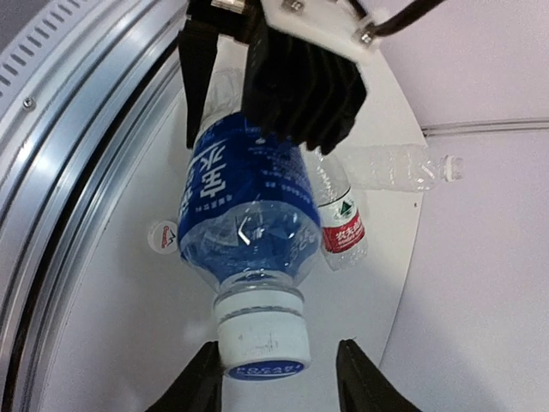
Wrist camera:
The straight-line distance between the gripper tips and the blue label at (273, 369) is 1 cm.
